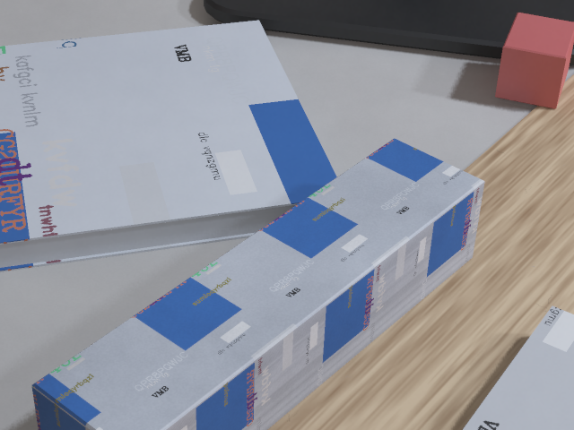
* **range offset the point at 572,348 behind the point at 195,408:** 2.4 inches
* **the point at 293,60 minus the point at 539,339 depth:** 7.4 inches
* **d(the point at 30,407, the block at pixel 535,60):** 11.7 inches
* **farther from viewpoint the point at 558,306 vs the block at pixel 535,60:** the block at pixel 535,60
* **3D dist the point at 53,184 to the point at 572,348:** 8.8 inches
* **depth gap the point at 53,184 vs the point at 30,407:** 3.2 inches
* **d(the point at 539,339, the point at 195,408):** 5.4 inches
